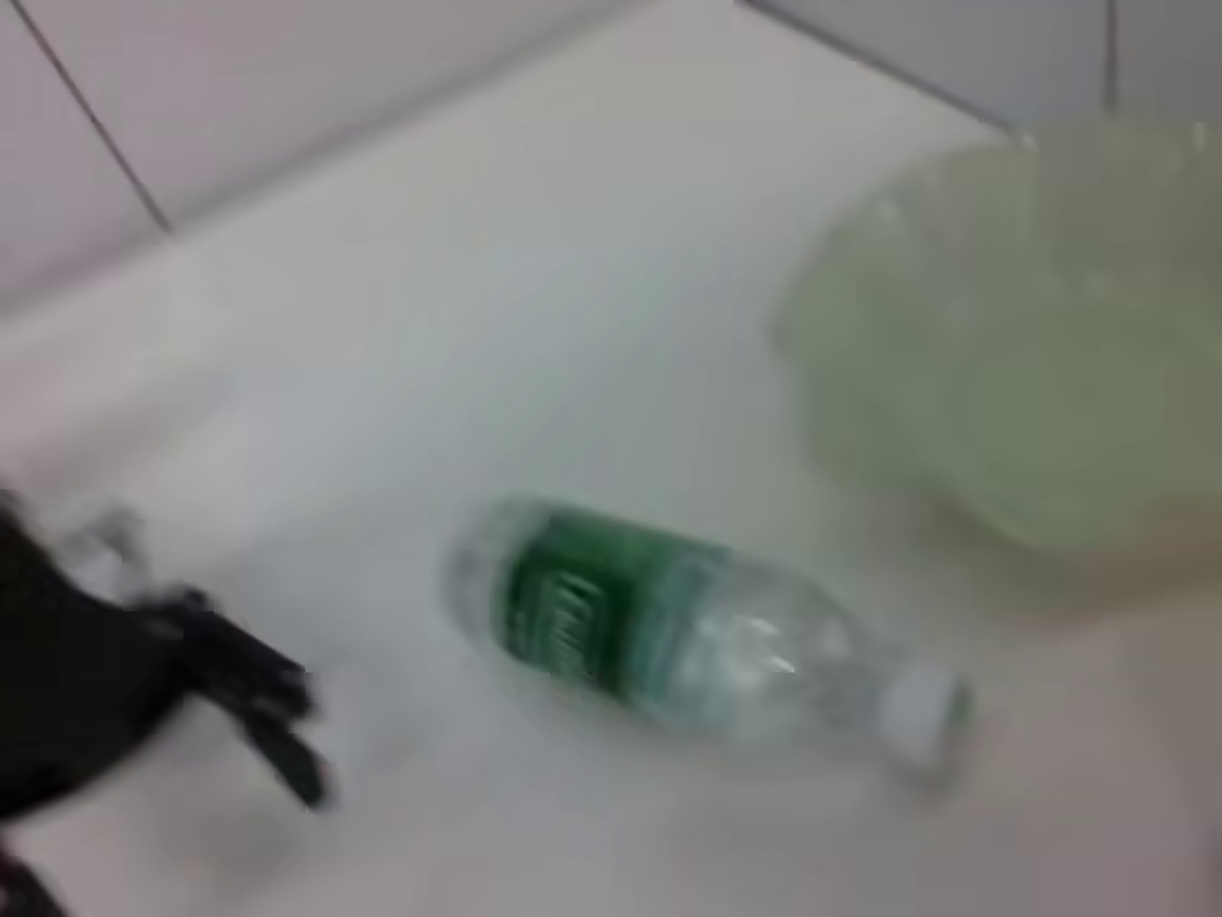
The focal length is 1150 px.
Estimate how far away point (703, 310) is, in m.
0.551
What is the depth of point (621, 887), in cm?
35.7
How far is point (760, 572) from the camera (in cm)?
36.5
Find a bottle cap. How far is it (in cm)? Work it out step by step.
Position in the image: (927, 698)
Edges: (884, 696), (960, 734)
Size in the image = sqrt((960 - 884)^2 + (734 - 696)^2) = 85 px
True size: about 2.3 cm
Depth = focal length * true size / size in the image = 1150 * 2.3 / 85 = 31.1 cm
